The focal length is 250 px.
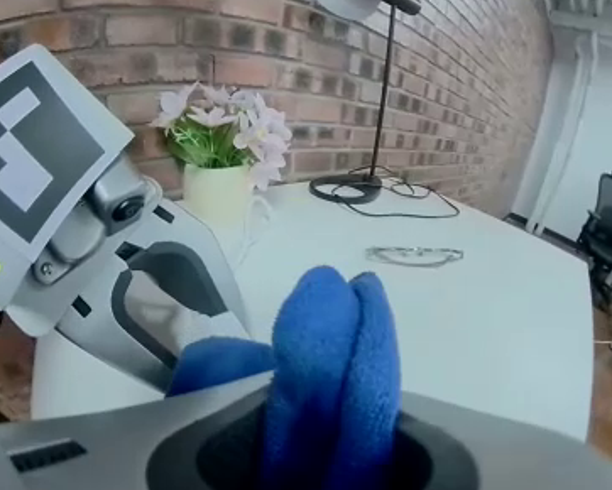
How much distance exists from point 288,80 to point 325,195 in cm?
24.6

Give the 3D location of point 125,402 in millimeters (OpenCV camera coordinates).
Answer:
(-123, 106, 136)

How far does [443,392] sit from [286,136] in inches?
15.40

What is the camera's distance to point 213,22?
1.081ft

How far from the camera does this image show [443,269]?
0.31 m

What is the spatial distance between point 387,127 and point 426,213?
0.35 meters

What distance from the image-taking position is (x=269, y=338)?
0.661 ft

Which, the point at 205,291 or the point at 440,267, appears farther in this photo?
the point at 440,267

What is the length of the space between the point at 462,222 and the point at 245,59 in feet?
1.73

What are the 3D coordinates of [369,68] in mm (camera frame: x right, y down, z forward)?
(156, -448, 557)

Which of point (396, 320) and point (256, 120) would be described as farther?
point (256, 120)

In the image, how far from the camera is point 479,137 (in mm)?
1176

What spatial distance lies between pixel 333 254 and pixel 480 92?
50.77 inches

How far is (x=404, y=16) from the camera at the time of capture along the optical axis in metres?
0.53

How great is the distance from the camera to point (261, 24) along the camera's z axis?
373 mm

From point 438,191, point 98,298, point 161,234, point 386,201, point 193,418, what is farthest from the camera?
point 438,191

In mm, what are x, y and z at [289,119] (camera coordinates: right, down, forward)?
(-35, -265, 505)

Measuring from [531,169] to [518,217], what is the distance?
0.66 meters

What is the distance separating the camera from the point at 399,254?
13.22 inches

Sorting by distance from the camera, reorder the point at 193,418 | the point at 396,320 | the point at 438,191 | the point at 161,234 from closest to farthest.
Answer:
the point at 193,418 → the point at 161,234 → the point at 396,320 → the point at 438,191

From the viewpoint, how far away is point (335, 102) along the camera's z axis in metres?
0.55

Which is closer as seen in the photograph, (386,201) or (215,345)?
(215,345)

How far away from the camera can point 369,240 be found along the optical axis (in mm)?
366
